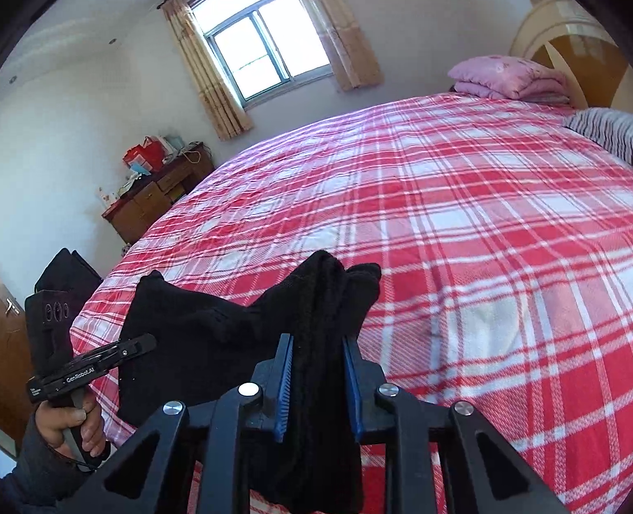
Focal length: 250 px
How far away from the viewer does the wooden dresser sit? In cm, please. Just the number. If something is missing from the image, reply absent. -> 178.5
